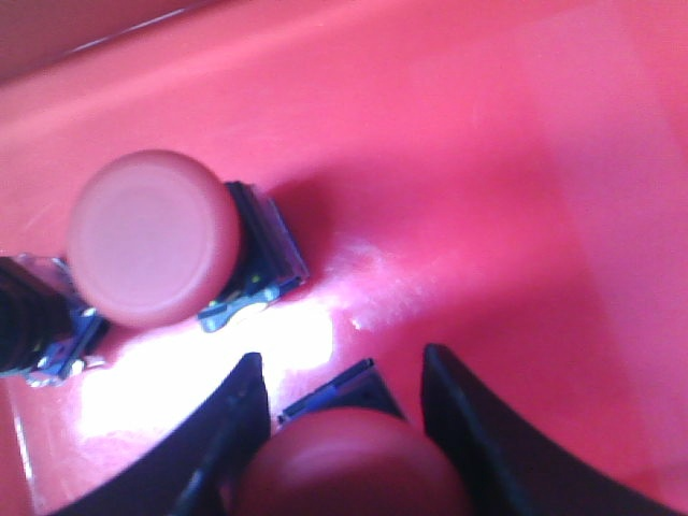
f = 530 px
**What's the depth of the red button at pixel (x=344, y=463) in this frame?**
Looks like 8.1 cm.

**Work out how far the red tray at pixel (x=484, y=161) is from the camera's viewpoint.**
It's about 17.7 cm away.

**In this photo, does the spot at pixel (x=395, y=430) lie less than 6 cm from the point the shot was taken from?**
No

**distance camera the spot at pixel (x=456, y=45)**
Roughly 18.1 cm.

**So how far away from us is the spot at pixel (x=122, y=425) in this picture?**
I'd estimate 18.5 cm.

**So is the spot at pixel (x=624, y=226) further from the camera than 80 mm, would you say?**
Yes

